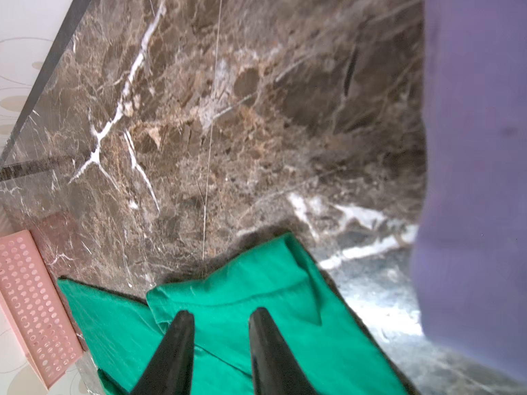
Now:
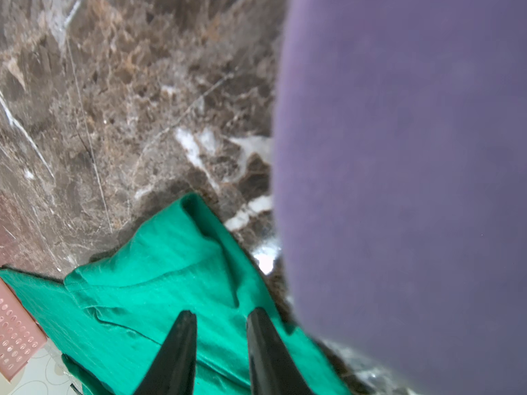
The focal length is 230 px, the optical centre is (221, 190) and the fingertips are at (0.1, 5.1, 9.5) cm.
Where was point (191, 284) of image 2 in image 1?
[278, 305]
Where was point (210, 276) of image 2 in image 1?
[297, 299]
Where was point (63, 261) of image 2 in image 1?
[138, 278]
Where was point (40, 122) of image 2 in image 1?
[162, 171]
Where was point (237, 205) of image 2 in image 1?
[332, 251]
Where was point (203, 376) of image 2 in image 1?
out of view
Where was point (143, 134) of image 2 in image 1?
[259, 192]
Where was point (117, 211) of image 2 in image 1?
[214, 243]
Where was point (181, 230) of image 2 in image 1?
[280, 261]
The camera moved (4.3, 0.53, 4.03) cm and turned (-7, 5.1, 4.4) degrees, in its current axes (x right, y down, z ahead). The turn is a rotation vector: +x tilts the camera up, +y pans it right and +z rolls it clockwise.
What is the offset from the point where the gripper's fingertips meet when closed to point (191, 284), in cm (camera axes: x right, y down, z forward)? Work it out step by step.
Same point in image 1: (278, 305)
Lens distortion: small
With the camera's turn undone = (278, 305) rotated by (7, -5.1, -4.4) degrees = (261, 266)
Disparity in x = 261 - 191 = 70 px
Pixels from centre = 261 - 221 = 40 px
Depth = (focal length * move right - pixels from centre * move ahead) / disparity = (230 * 4.3 - 40 * 4.03) / 70 = (989 - 161.2) / 70 = 827.8 / 70 = 11.8 cm
Right of the camera ≈ -1.5 cm
Down from the camera ≈ 4.5 cm
From the fingertips = (right, down, depth) - fingertips = (-1.5, 4.5, 11.8) - (0.1, 5.1, 9.5) = (-1.6, -0.6, 2.3) cm
Between the fingers? no
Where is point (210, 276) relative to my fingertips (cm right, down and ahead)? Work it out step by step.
Same point in image 1: (297, 299)
Lens distortion: small
With the camera's turn undone = (297, 299) rotated by (7, -5.1, -4.4) degrees = (278, 259)
Disparity in x = 278 - 210 = 68 px
Pixels from centre = 278 - 221 = 57 px
Depth = (focal length * move right - pixels from centre * move ahead) / disparity = (230 * 4.3 - 57 * 4.03) / 68 = (989 - 229.71) / 68 = 759.29 / 68 = 11.2 cm
Right of the camera ≈ -0.5 cm
Down from the camera ≈ 3.9 cm
From the fingertips = (right, down, depth) - fingertips = (-0.5, 3.9, 11.2) - (0.1, 5.1, 9.5) = (-0.6, -1.2, 1.7) cm
Between the fingers? no
